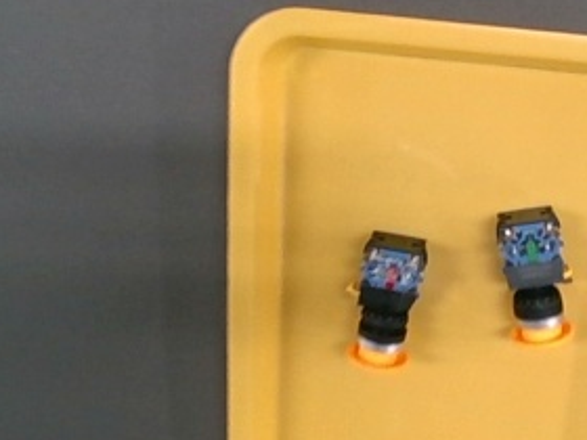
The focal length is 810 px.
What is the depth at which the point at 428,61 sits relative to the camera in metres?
0.449

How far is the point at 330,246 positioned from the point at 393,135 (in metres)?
0.079

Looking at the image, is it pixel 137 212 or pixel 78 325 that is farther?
pixel 78 325

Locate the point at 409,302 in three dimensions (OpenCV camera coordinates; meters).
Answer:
(0.068, 0.048, 0.469)

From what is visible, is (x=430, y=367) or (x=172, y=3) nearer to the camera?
(x=172, y=3)

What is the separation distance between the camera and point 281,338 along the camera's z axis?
521 millimetres

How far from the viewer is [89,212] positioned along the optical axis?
52.3 cm

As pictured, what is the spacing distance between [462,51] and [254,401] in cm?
25.0

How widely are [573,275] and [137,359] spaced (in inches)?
11.22

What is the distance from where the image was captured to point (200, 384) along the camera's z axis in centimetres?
54.8

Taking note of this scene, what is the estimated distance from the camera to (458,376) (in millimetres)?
507

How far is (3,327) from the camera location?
56.2 cm

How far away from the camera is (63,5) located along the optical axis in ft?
1.591

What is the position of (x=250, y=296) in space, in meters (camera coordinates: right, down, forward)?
(-0.023, 0.045, 0.486)

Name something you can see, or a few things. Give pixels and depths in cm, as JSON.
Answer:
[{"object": "tray", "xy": [449, 118], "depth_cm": 45.7}]

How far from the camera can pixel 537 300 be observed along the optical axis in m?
0.450

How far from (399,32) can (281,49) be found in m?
0.065

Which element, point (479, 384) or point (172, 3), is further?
point (479, 384)
